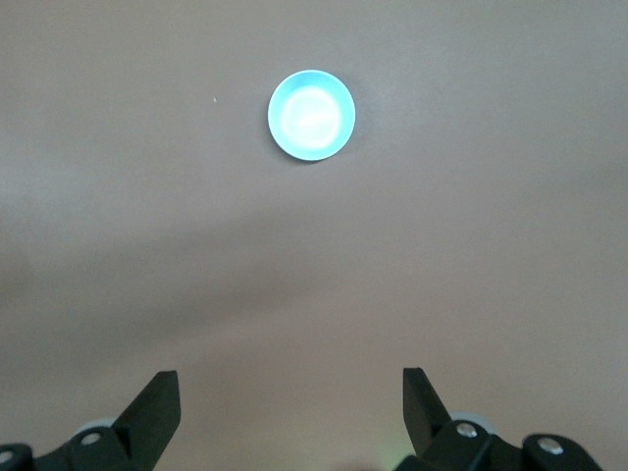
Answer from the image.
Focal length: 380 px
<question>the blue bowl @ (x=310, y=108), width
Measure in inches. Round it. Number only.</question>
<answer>5</answer>
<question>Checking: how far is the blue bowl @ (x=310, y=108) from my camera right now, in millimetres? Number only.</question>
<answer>557</answer>
